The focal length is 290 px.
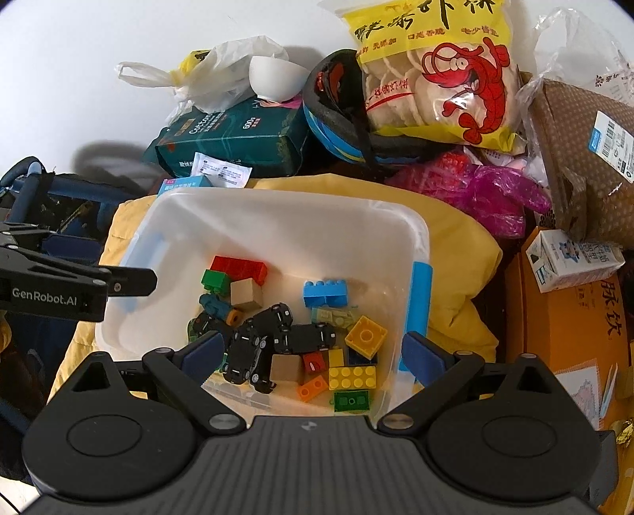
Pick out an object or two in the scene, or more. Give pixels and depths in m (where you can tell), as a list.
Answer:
- orange box [574,337]
- cars [270,332]: 0.323 m
- blue brick [326,292]: 0.334 m
- bin [277,194]: 0.260 m

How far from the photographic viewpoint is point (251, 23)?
1.288ft

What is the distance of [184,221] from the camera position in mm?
315

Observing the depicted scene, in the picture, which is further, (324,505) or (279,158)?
(279,158)

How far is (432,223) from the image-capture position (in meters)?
0.309

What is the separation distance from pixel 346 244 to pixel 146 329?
9.18 inches

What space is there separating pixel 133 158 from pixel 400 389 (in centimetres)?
103.9

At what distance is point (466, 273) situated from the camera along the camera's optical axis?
0.264 metres

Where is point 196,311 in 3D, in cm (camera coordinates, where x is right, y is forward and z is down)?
(-15.8, 36.9, 6.1)

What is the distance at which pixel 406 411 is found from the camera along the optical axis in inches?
2.37

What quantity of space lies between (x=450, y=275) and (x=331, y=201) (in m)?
0.140

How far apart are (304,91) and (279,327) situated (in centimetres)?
33.1

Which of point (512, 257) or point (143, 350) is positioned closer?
point (143, 350)

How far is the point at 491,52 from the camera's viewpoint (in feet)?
0.735

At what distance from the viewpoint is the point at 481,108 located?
10.19 inches

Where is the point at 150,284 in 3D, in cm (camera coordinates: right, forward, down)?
(-11.3, 18.2, 1.3)

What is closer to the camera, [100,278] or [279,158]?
[100,278]

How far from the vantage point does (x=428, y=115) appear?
1.007ft
